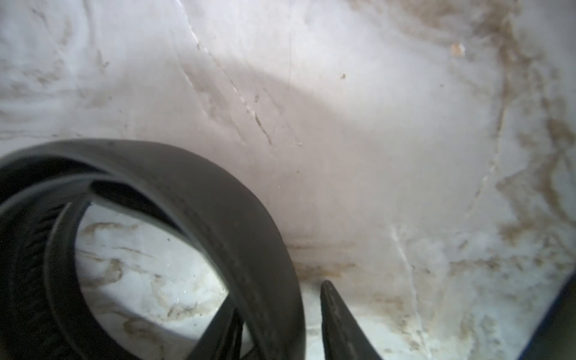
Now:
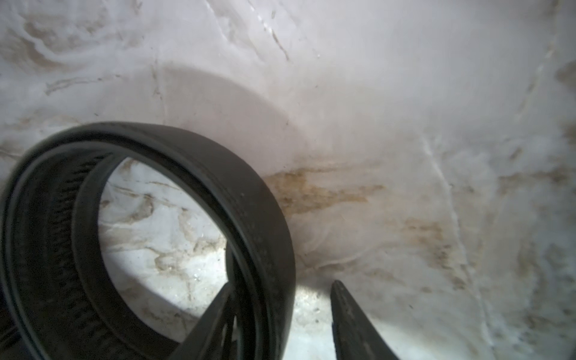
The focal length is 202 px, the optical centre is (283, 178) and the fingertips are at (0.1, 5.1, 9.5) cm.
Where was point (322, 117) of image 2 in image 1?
[302, 200]
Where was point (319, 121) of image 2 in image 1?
[299, 203]
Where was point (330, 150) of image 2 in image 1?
[309, 230]
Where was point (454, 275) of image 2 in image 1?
[411, 338]
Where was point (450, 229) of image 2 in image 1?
[410, 302]
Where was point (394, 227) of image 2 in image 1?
[363, 299]
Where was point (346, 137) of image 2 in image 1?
[323, 220]
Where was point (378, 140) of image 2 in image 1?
[352, 224]
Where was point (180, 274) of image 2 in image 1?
[152, 338]
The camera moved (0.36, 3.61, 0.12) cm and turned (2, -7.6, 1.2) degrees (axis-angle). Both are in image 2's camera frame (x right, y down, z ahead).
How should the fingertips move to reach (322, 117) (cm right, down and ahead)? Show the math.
In image 1: (302, 200)
Lens distortion: small
With the camera's turn undone = (302, 200) rotated by (-2, 7.6, -1.2) degrees = (330, 207)
Parallax in y = 207 - 117 = 90 px
Pixels from centre = 207 - 178 = 29 px
Depth = (focal length * move down - pixels from centre * move ahead) / parallax = (202 * 3.61 - 29 * 0.12) / 90 = (729.22 - 3.48) / 90 = 725.74 / 90 = 8.1 cm
Right of the camera = (x - centre x) * depth / focal length = (322 - 283) * 8.1 / 202 = 1.6 cm
Down from the camera = (y - centre y) * depth / focal length = (117 - 178) * 8.1 / 202 = -2.4 cm
From the fingertips = (right, down, depth) - fingertips = (1.6, -2.4, 8.1) - (0.1, 5.1, 9.5) = (1.5, -7.5, -1.4) cm
If I closed now, would that point be between the fingertips? no
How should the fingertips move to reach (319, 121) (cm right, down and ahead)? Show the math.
In image 1: (299, 203)
Lens distortion: small
With the camera's turn undone = (299, 203) rotated by (-2, 7.6, -1.2) degrees = (327, 210)
Parallax in y = 210 - 121 = 89 px
Pixels from centre = 210 - 178 = 32 px
Depth = (focal length * move down - pixels from centre * move ahead) / parallax = (202 * 3.61 - 32 * 0.12) / 89 = (729.22 - 3.84) / 89 = 725.38 / 89 = 8.2 cm
Right of the camera = (x - centre x) * depth / focal length = (319 - 283) * 8.2 / 202 = 1.5 cm
Down from the camera = (y - centre y) * depth / focal length = (121 - 178) * 8.2 / 202 = -2.3 cm
From the fingertips = (right, down, depth) - fingertips = (1.5, -2.3, 8.2) - (0.1, 5.1, 9.5) = (1.4, -7.4, -1.3) cm
If I closed now, would that point be between the fingertips? no
